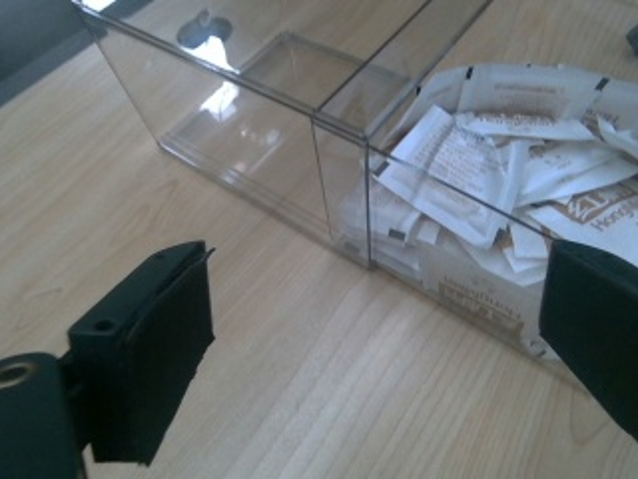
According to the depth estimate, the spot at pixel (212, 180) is 30 cm from the camera.
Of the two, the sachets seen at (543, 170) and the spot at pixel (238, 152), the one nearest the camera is the sachets seen at (543, 170).
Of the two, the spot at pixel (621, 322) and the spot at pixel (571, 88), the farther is the spot at pixel (571, 88).
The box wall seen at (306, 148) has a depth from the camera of 19 cm.
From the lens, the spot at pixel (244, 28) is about 34 cm away.
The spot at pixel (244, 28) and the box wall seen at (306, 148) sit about 20 cm from each other.
